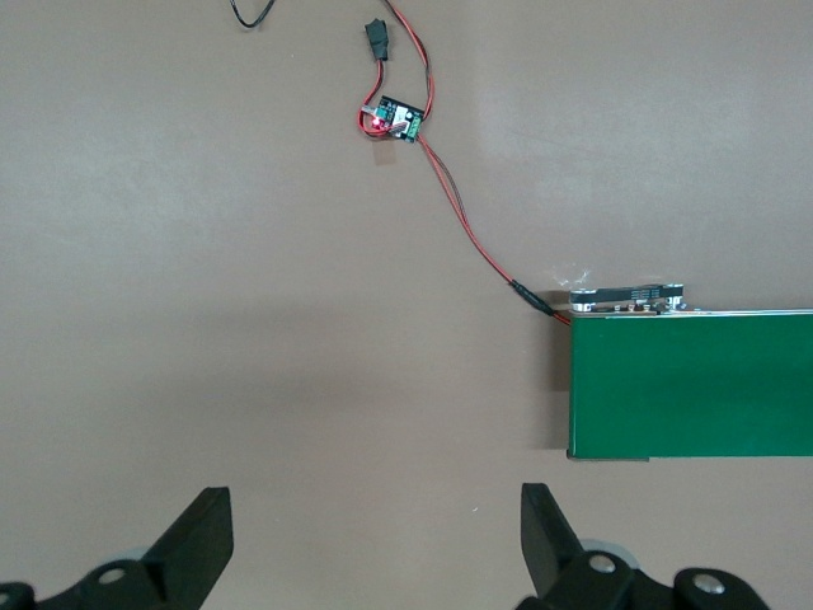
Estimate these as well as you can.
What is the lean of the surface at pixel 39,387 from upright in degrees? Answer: About 90 degrees
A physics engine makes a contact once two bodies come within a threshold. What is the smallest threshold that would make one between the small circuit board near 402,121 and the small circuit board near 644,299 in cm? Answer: About 22.6 cm
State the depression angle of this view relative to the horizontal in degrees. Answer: About 80 degrees
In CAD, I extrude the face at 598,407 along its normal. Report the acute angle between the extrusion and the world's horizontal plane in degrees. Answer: About 87 degrees
